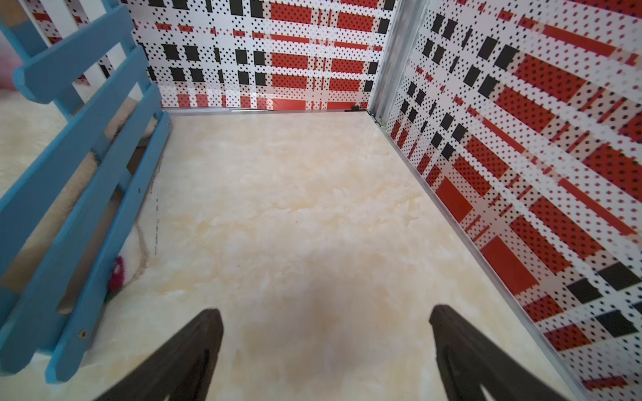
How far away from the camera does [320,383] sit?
0.18 metres

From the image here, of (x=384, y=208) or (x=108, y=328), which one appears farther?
(x=384, y=208)

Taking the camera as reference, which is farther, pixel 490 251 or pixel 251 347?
pixel 490 251

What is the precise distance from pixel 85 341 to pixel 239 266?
11.7 cm

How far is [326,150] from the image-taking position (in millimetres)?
393

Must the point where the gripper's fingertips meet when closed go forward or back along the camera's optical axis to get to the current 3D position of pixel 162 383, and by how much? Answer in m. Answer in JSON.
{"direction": "back", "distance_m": 0.031}

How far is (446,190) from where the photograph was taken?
398 millimetres

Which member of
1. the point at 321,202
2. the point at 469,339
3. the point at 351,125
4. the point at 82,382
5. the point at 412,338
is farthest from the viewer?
the point at 351,125

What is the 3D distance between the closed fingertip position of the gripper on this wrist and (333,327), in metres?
0.14

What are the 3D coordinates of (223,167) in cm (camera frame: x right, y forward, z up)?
(-14.4, 32.7, 4.1)

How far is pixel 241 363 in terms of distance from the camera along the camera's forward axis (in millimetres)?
184

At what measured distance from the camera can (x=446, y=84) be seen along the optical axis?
37.9 cm

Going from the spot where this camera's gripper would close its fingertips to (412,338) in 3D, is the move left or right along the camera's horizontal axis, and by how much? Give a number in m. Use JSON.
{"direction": "right", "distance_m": 0.087}

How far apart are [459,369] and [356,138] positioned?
0.38m

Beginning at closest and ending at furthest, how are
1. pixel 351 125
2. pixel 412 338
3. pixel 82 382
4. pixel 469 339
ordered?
1. pixel 469 339
2. pixel 82 382
3. pixel 412 338
4. pixel 351 125

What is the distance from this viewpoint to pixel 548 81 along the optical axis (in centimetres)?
25.1

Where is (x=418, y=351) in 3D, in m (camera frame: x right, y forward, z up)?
(0.090, 0.210, -0.134)

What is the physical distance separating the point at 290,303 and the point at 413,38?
48.5cm

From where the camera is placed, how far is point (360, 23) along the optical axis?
1.382ft

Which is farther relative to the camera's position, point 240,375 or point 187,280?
point 187,280

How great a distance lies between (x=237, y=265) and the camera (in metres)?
0.24

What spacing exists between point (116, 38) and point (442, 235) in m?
0.44

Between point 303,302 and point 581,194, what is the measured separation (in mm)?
307

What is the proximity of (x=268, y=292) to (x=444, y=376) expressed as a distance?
0.566ft

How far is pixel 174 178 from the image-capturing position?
0.982ft

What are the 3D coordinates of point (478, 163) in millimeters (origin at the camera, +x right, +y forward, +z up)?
(235, 337, 48)

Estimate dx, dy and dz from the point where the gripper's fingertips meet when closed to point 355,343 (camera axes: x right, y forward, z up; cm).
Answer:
(3.0, 11.2, -7.5)
